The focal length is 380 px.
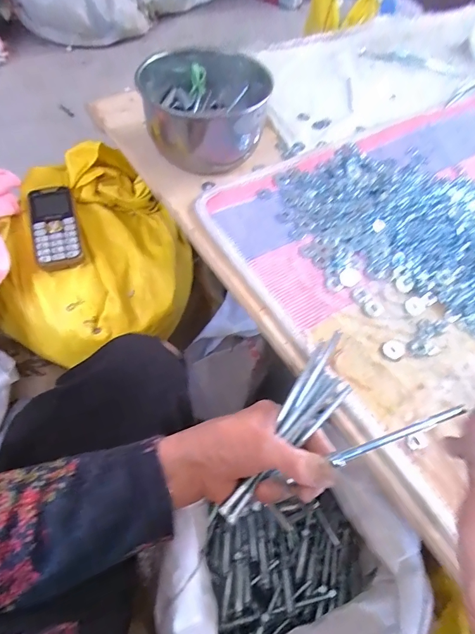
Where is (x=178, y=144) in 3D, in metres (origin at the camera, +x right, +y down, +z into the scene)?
(-0.081, -0.235, 0.513)

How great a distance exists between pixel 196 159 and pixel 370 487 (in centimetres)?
44.7

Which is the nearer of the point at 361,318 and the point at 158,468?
the point at 158,468

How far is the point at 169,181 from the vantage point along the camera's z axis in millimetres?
522

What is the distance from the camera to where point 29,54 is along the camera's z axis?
4.500ft

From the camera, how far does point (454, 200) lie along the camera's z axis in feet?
1.56

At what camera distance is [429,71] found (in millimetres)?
735

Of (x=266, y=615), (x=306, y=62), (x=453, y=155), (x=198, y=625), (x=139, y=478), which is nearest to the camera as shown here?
(x=139, y=478)

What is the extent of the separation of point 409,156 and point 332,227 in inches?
8.69

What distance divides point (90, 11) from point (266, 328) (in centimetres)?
164.6

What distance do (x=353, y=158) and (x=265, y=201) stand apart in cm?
16.5

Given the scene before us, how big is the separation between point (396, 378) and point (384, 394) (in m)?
0.02

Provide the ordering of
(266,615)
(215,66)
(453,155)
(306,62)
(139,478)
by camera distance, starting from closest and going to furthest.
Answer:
(139,478) → (266,615) → (215,66) → (453,155) → (306,62)

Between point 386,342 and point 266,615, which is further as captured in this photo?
point 266,615

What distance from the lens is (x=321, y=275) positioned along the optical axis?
422mm

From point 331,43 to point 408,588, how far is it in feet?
2.96

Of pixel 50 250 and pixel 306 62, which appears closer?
pixel 50 250

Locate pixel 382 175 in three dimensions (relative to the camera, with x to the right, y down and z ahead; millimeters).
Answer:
(202, -197, 525)

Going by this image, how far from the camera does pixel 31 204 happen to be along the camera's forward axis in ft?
1.67

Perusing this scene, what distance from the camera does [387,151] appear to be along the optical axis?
565 millimetres

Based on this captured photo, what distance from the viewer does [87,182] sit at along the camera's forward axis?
54.6 cm

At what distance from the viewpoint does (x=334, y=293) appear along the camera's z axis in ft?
1.35

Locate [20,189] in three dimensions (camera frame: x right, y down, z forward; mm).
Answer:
(-294, -172, 511)
